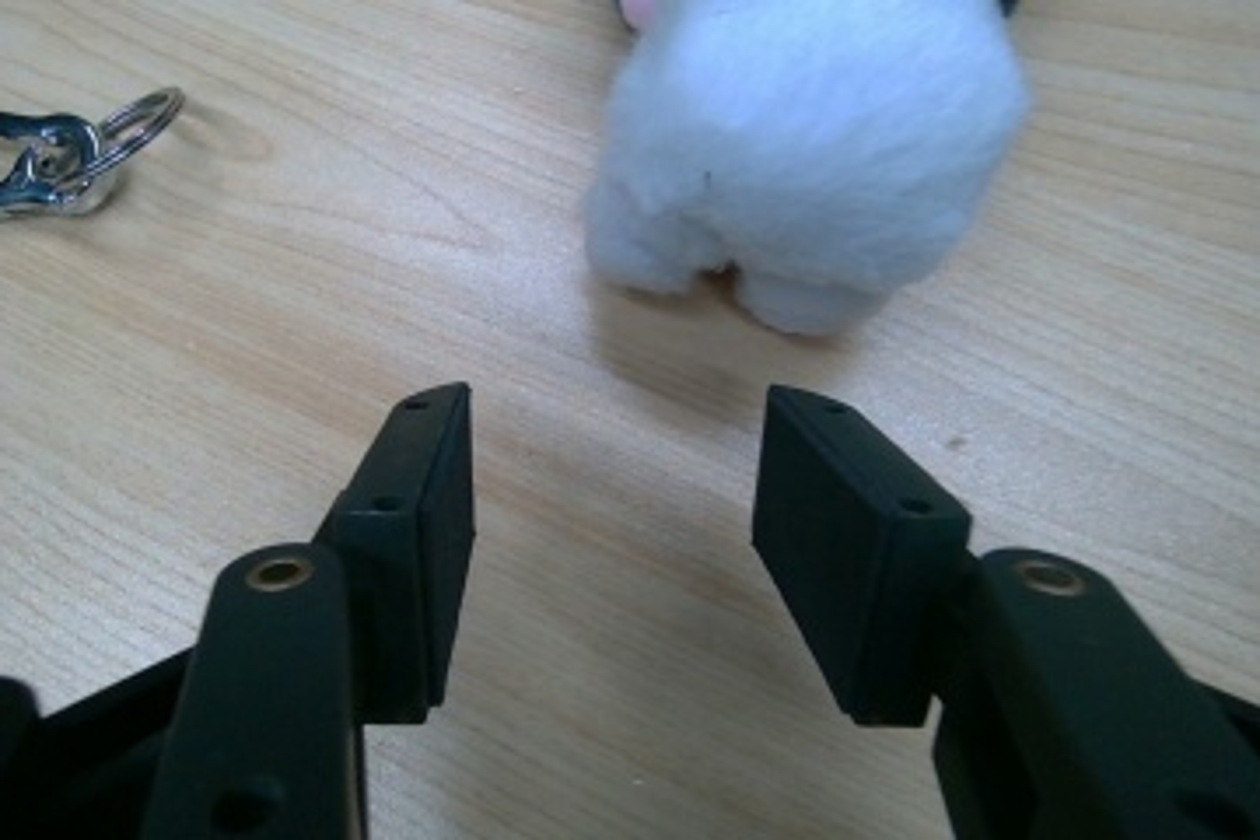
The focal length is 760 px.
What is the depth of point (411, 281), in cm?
13.7
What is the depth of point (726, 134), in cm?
8.8
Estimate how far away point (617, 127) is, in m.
0.10
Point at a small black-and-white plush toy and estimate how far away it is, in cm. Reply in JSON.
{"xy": [806, 138], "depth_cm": 8.6}
